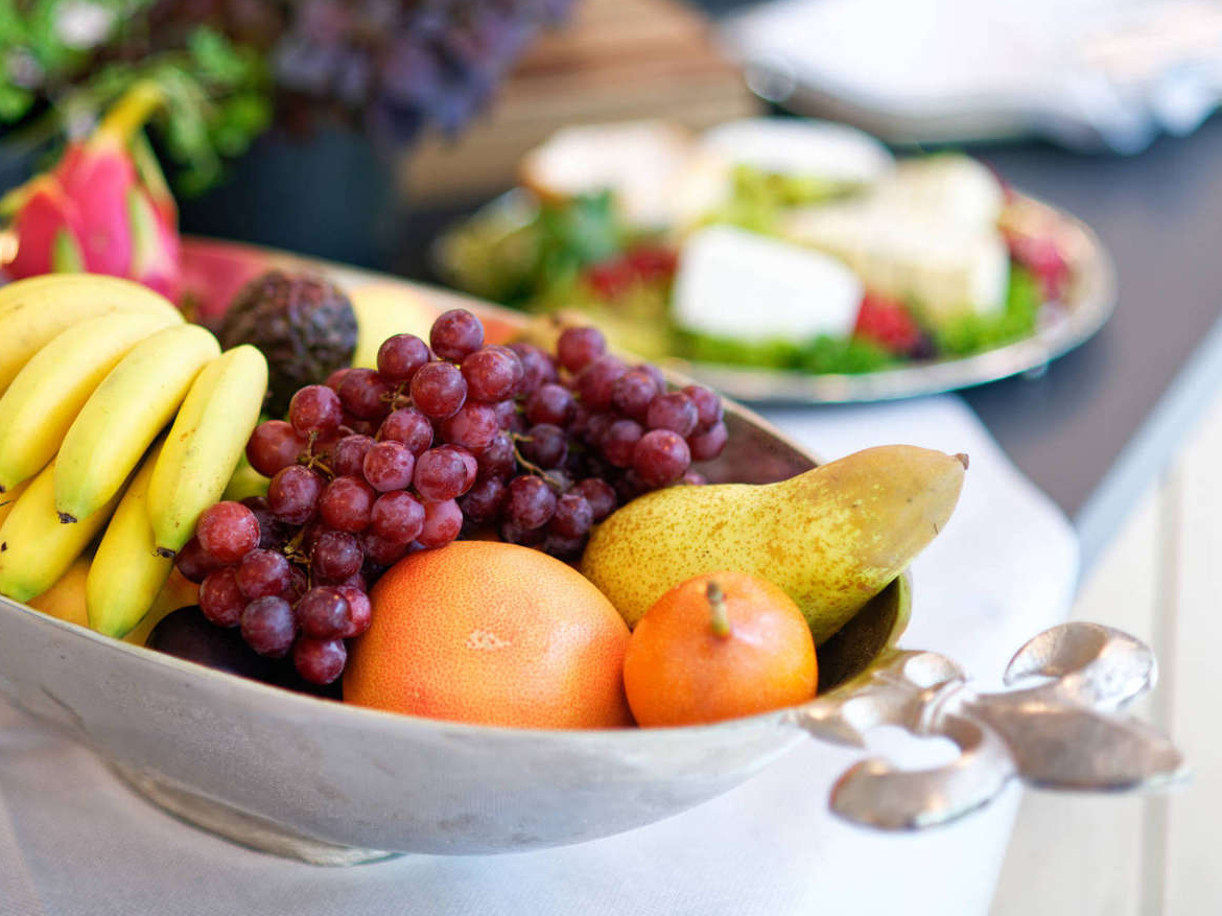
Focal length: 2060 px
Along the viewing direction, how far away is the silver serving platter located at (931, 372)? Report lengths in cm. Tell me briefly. Maybe 107.9 centimetres.
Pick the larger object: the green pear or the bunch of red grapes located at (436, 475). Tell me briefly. It'd be the bunch of red grapes.
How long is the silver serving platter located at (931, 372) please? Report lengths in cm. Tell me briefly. close to 35.7 centimetres
